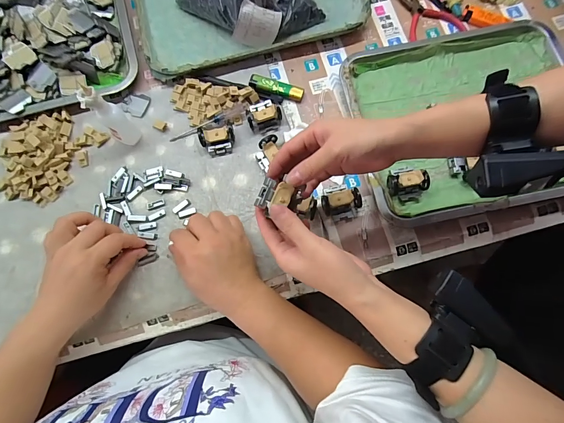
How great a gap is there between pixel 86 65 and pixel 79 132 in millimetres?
96

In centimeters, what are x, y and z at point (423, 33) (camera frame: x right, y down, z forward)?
(22.1, -27.7, 50.5)

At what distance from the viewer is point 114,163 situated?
1.500ft

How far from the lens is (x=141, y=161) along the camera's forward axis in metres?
0.458

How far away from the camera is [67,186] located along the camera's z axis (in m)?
0.453

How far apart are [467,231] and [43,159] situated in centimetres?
57.9

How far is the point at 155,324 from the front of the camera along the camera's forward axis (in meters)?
0.411

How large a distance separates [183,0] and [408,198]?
453mm

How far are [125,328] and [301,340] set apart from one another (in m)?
0.227

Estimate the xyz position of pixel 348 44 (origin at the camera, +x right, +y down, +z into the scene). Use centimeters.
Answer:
(10.2, -25.8, 50.1)

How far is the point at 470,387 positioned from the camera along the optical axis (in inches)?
9.49

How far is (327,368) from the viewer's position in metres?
0.327

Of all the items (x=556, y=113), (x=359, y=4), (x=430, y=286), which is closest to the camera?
(x=556, y=113)

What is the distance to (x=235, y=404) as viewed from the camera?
255 mm

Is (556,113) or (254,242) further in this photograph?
(254,242)

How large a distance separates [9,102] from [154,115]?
20.1 cm

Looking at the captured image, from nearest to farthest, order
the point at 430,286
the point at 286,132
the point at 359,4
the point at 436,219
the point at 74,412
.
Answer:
the point at 74,412
the point at 436,219
the point at 286,132
the point at 359,4
the point at 430,286

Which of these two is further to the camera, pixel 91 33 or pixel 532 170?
pixel 91 33

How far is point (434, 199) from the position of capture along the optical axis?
425 millimetres

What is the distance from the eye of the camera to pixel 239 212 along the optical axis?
43.5cm

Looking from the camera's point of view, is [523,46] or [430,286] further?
[430,286]

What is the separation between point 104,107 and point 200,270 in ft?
0.789

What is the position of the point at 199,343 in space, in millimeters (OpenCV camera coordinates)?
(-106, 169, 415)
